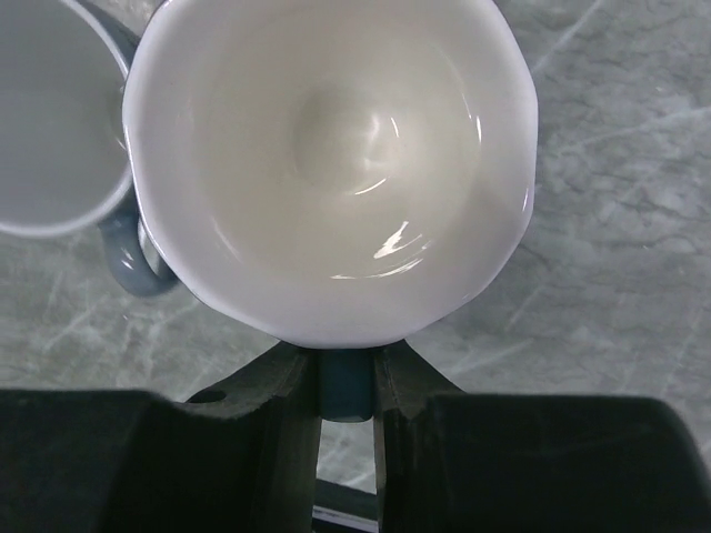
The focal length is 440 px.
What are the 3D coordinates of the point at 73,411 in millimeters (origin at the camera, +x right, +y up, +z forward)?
(-23, -12, 34)

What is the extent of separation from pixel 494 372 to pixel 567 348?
0.131 feet

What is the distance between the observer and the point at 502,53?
0.278 ft

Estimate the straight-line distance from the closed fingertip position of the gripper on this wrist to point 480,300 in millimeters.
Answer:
98

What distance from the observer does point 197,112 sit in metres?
0.09

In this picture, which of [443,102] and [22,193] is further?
[22,193]

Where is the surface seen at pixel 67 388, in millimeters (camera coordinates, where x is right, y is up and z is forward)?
(-163, -68, 238)

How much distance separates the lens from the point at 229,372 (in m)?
0.23

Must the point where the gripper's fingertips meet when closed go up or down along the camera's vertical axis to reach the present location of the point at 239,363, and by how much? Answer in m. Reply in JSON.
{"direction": "down", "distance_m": 0.035}

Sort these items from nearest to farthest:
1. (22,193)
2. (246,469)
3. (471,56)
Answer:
(246,469) < (471,56) < (22,193)

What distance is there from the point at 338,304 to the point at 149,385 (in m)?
0.18

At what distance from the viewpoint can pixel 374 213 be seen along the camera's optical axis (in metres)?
0.11

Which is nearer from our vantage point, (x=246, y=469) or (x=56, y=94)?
(x=246, y=469)

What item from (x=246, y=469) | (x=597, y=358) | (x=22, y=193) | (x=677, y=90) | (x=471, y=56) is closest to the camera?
(x=246, y=469)

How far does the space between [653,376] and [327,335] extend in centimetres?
21.7

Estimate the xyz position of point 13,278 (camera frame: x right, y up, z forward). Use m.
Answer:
(-0.179, -0.007, 0.221)

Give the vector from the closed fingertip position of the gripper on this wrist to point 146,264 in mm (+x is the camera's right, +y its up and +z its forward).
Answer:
(-70, 18, 0)

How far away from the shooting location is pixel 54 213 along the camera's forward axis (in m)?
0.13

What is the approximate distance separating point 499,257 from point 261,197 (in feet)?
0.18

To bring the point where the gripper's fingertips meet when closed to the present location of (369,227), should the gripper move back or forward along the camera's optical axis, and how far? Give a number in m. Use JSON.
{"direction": "back", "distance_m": 0.044}

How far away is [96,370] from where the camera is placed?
9.24 inches

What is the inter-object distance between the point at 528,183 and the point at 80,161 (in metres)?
0.14

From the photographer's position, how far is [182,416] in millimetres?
35

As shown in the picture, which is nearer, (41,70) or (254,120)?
(254,120)

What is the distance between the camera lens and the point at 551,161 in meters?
0.20

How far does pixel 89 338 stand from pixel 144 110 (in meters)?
0.19

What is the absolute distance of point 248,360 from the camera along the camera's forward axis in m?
0.23
